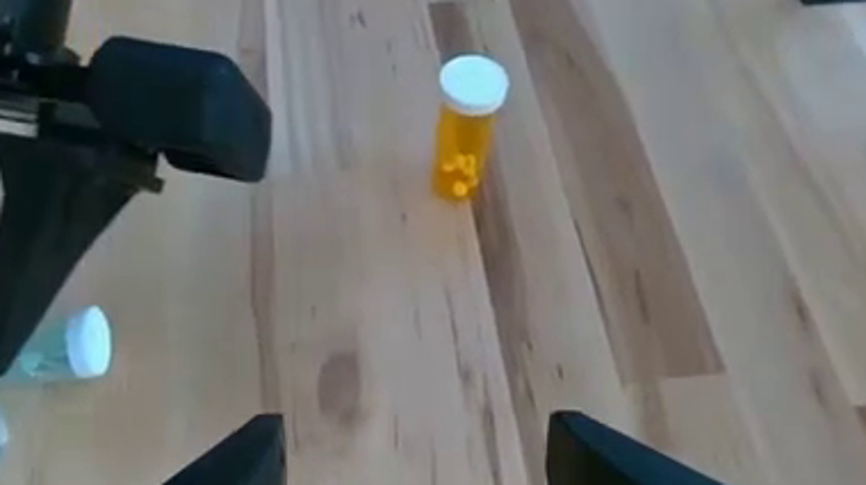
- Would a 10 cm advance of the TCP along its approach vector fall short of the orange bottle at pixel (472, 76)? Write 1 for yes and 0 for no.
- 1
- Should you shift left or right to be lined up with the orange bottle at pixel (472, 76)?
- right
